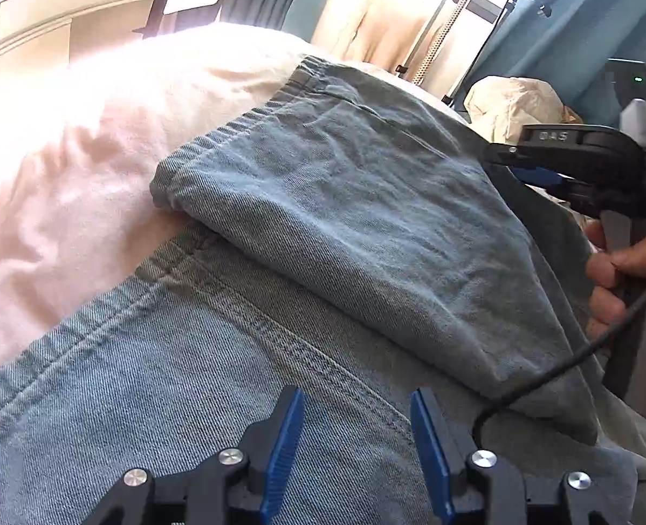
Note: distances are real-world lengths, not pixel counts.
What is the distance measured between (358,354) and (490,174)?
20.9 centimetres

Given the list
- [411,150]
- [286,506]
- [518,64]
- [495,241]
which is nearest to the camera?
[286,506]

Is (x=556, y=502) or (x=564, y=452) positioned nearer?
(x=556, y=502)

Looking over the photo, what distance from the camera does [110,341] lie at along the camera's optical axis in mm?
107

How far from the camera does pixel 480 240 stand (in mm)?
186

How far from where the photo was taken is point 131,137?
163 mm

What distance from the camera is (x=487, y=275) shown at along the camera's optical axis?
0.559 ft

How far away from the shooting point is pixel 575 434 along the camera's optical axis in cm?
13.5

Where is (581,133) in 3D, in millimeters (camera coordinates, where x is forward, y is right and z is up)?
(134, 140, 80)

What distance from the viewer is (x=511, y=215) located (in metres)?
0.204

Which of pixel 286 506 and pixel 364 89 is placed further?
pixel 364 89

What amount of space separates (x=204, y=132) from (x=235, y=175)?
6.1cm

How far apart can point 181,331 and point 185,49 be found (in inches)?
10.13

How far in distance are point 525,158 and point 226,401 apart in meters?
0.236

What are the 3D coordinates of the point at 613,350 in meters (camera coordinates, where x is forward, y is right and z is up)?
(0.127, 0.161, -0.042)

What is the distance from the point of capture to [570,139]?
5.60 inches

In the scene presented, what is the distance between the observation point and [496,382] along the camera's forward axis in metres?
0.132
